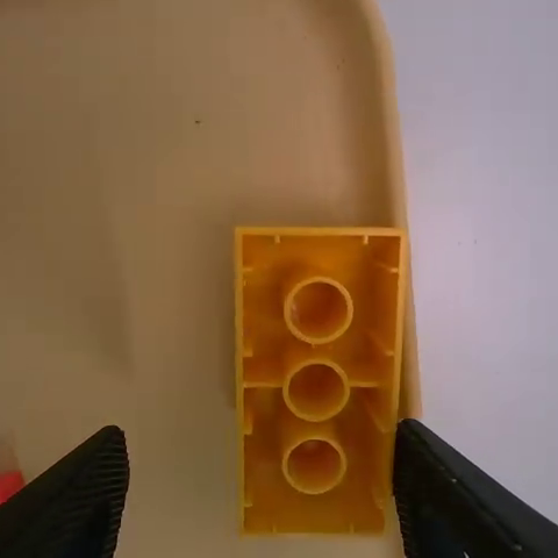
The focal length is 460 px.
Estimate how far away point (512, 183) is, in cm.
10.6
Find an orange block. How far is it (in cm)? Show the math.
Location: (317, 514)
Opposite edges: (320, 228), (320, 533)
Size in the image = 533 − 228 = 305 px
Actual size ≈ 6.3 cm
Distance = focal length × actual size / size in the image = 460 × 6.3 / 305 = 9.5 cm
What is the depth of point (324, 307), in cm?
9.3
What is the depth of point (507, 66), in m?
0.102
